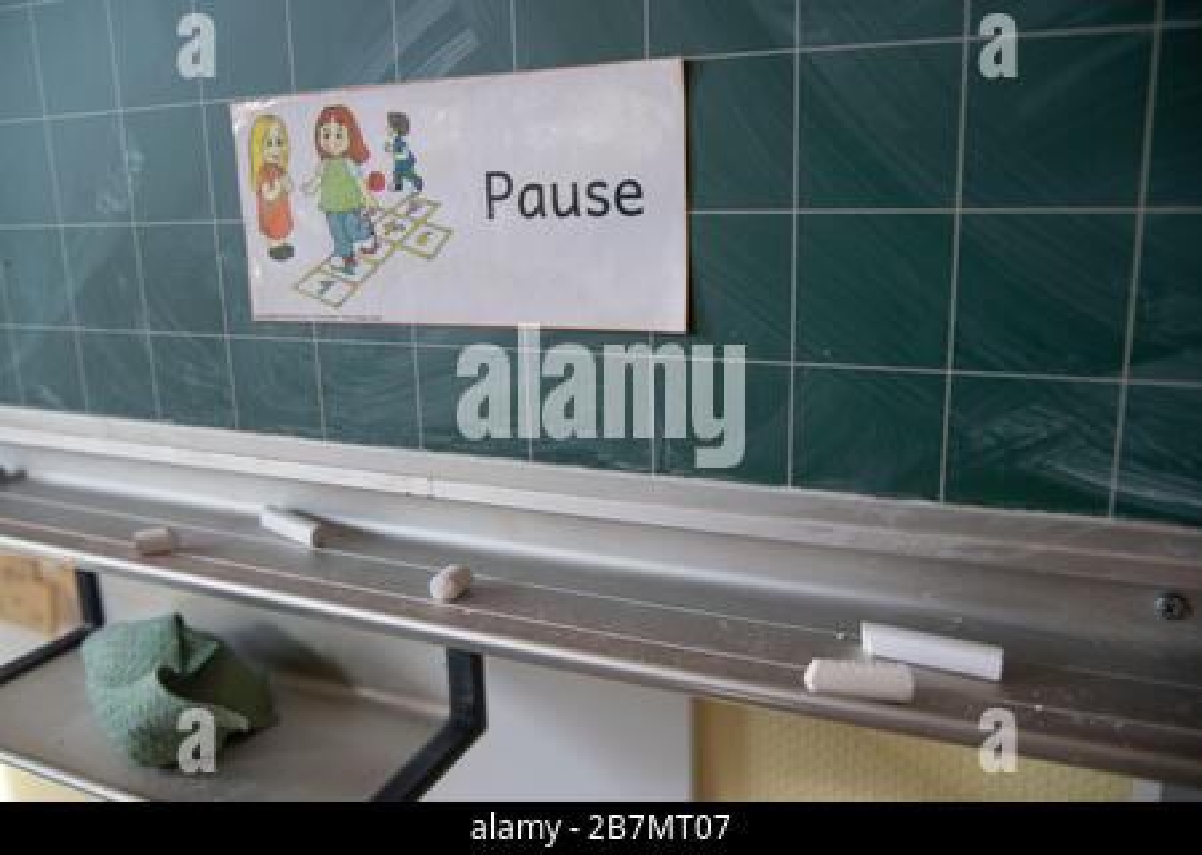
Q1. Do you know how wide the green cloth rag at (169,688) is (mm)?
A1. 142 millimeters.

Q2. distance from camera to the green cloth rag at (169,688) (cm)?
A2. 93 centimeters.

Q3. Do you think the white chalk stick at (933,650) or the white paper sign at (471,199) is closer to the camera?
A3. The white chalk stick.

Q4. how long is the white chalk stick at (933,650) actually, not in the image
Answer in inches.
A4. 3 inches.

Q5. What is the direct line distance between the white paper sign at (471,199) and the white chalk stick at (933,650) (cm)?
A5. 44 centimeters.

